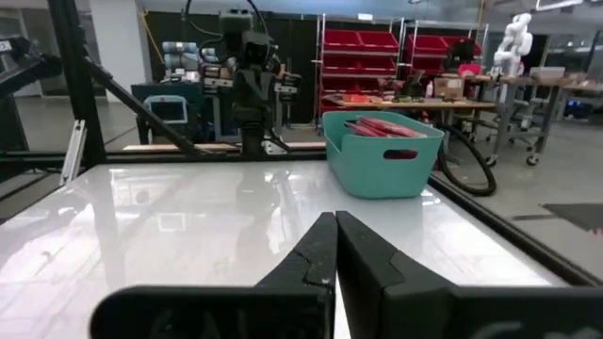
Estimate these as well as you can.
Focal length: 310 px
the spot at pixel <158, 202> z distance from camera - 45.4 centimeters
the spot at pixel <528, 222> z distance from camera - 209.3 centimeters
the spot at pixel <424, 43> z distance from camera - 347.9 centimeters
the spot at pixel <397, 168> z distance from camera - 51.3 centimeters
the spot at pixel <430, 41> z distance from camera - 348.2 centimeters
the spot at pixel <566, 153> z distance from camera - 359.4 centimeters
